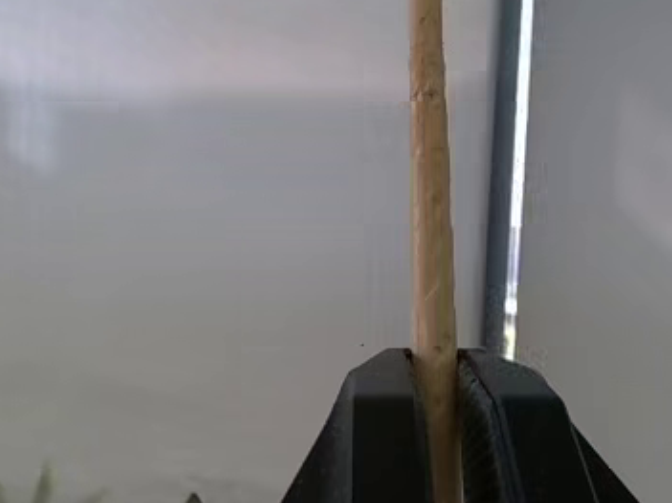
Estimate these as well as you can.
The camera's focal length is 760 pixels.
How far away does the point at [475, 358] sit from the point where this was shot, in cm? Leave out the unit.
8.9
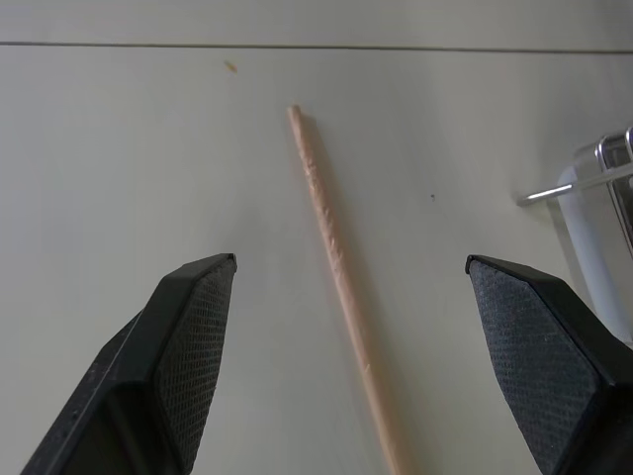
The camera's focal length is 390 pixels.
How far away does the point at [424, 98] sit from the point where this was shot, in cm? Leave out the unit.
16.5
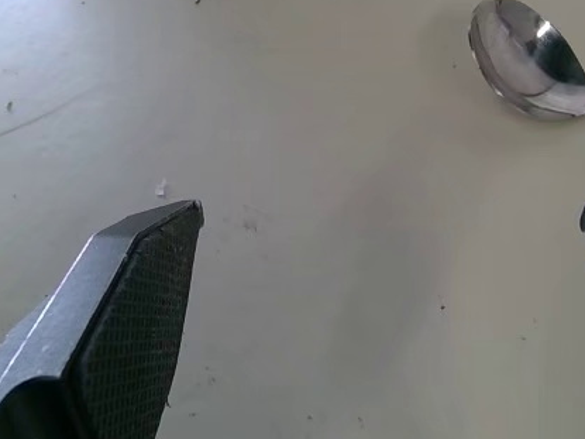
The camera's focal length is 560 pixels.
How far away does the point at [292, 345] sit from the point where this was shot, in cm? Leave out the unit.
14.4
